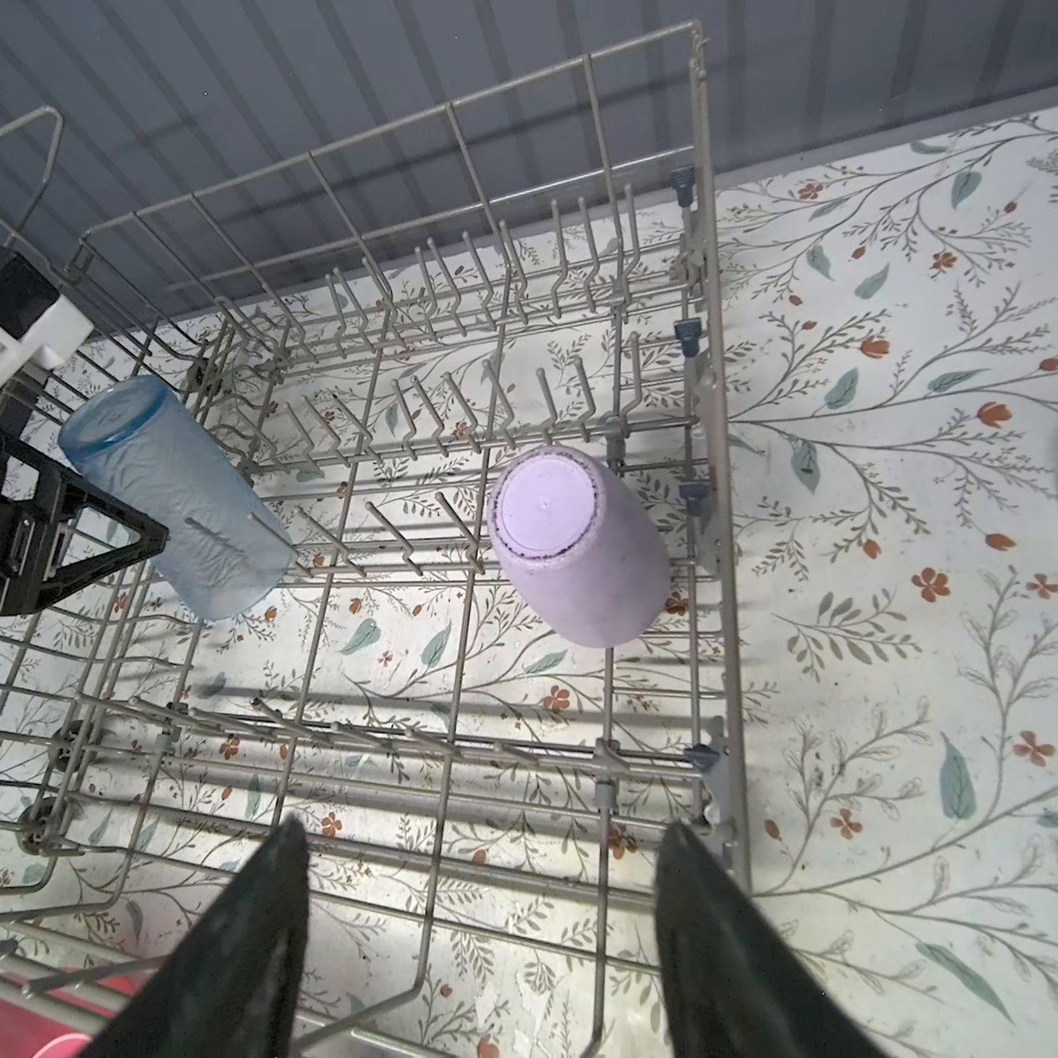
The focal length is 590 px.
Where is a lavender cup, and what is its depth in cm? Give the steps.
Pixel: (581, 558)
Edge pixels: (522, 597), (635, 495)
Size in pixels = √((635 − 522)² + (597 − 495)²) = 152 px
Real size ≈ 6.2 cm
Distance from the camera = focal length × real size / size in pixels = 590 × 6.2 / 152 = 24.1 cm
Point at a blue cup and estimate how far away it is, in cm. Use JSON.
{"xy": [174, 495], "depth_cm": 35.0}
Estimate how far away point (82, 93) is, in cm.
52.3
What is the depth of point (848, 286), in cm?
40.3
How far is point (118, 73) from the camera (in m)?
0.50
